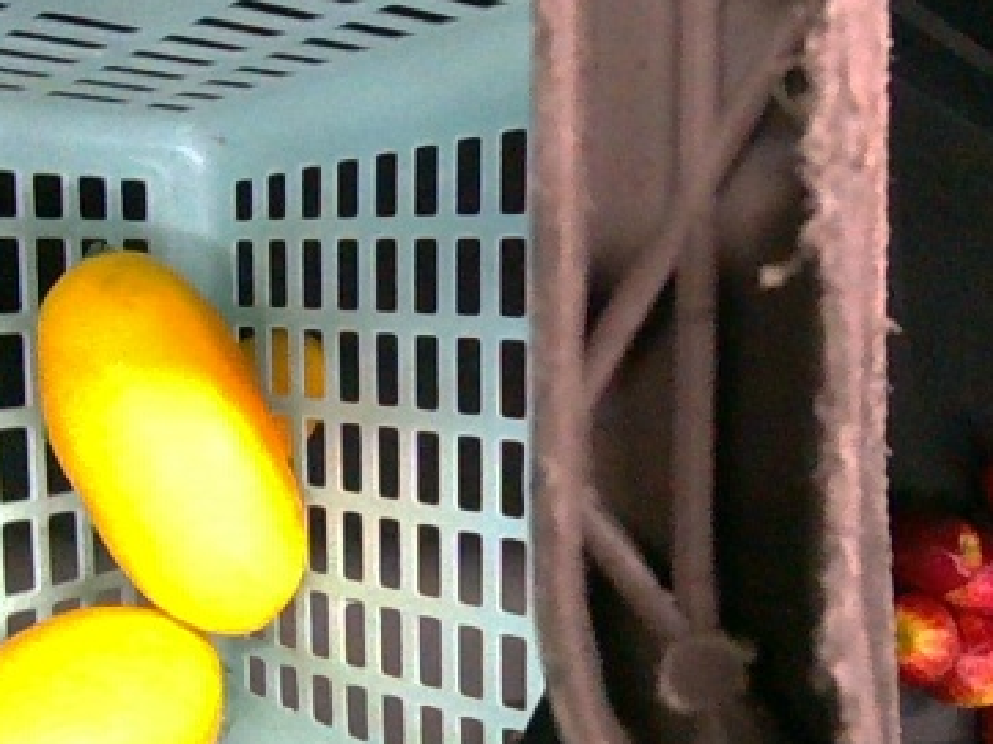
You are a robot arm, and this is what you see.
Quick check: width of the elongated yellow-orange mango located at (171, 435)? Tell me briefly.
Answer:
To grasp the elongated yellow-orange mango located at (171, 435), the gripper must open about 5.5 cm.
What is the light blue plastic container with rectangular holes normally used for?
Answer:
Holding or carrying things
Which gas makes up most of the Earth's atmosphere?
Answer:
Nitrogen
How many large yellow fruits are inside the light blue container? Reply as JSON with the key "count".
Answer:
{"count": 2}
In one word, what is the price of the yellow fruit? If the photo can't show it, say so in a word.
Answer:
Unknown
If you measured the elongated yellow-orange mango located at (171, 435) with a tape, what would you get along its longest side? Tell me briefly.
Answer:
Taking its longest dimension, the elongated yellow-orange mango located at (171, 435) measures about 11.0 cm.
